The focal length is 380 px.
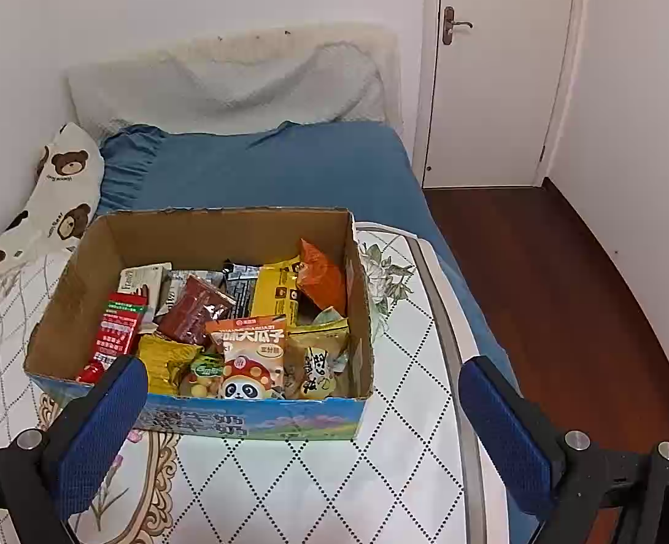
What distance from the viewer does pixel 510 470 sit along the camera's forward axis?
81 millimetres

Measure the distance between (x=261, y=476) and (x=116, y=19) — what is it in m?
1.805

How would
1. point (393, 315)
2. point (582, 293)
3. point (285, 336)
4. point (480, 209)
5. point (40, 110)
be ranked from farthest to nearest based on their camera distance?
point (480, 209) → point (582, 293) → point (40, 110) → point (393, 315) → point (285, 336)

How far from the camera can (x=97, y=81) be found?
135.2 centimetres

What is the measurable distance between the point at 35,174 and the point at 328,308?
4.967 ft

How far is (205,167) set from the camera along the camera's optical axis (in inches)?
54.38

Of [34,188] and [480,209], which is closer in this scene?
[34,188]

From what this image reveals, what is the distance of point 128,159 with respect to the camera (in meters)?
1.410

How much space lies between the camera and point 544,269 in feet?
5.505

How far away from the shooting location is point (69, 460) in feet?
0.195

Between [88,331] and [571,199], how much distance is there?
2.346 meters

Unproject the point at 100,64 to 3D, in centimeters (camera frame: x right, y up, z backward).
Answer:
(-106.6, 95.2, -130.6)

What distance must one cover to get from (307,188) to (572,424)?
132.8cm

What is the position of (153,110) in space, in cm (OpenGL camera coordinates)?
(-82.3, 74.1, -148.4)

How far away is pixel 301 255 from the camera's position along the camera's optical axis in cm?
47.5

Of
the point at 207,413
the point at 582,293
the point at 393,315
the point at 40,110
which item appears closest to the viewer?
the point at 207,413

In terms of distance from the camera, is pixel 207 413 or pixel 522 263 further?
pixel 522 263

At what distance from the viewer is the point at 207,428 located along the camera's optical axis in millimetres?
336

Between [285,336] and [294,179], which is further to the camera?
[294,179]

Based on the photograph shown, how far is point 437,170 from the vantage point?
6.692ft

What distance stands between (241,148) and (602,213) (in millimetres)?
1856

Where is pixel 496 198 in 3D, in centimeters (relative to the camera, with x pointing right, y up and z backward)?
(97.0, 42.4, -207.5)

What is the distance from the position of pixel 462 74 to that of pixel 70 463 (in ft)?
6.507
